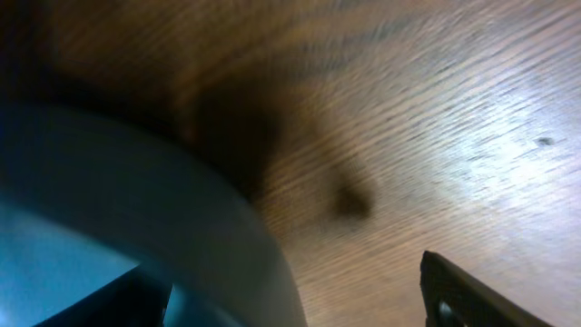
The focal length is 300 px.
The 3D distance between the spot at pixel <113, 124> and the spot at pixel <487, 295> comes to 0.109m.
Seen from the camera, the spot at pixel <352, 57> lies at a depth of 0.090m.
From the viewpoint of this photo, the spot at pixel <116, 23> is 0.088m away.
The spot at pixel <507, 50> is at a depth of 0.088m.
The camera is separated from the spot at pixel <487, 295> by 0.065m.
